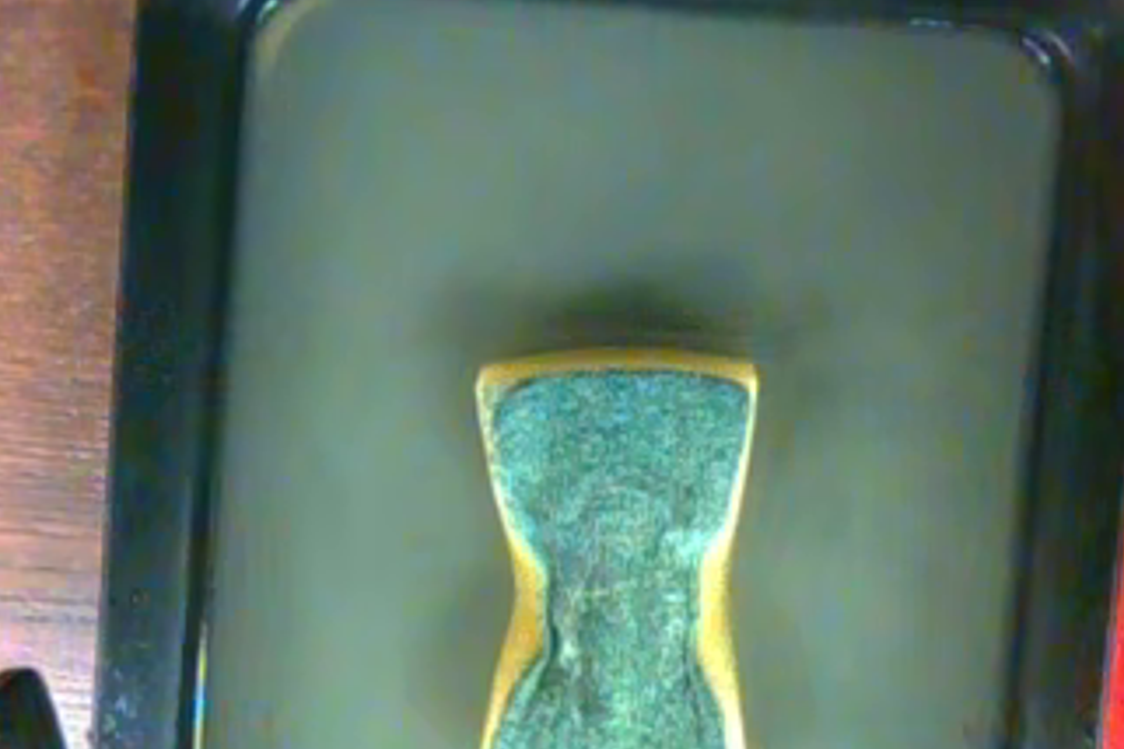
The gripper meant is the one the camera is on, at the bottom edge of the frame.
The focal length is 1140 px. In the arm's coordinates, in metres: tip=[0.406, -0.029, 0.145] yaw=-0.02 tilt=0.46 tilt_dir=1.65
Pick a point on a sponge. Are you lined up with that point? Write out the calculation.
Sponge: at (614, 425)
Going straight down, the gripper lands at: (658, 500)
Gap right in the picture ≈ -0.009 m
Gap up in the picture ≈ 0.015 m
Picture right, in the arm's axes = (cos(yaw), sin(yaw)) = (cos(-0.02), sin(-0.02)) = (1.000, -0.020)
Picture up, in the arm's axes = (-sin(yaw), cos(yaw)) = (0.020, 1.000)
Move = gap right · picture right + gap up · picture up = -0.009 · (1.000, -0.020) + 0.015 · (0.020, 1.000) = (-0.009, 0.015) m
Target = tip + move = (0.406, -0.029) + (-0.009, 0.015) = (0.397, -0.014) m
Distance to move = √((-0.009)² + 0.015²) = 0.017 m
Lined up (within 0.02 m)? 0.017 < 0.02, so yes
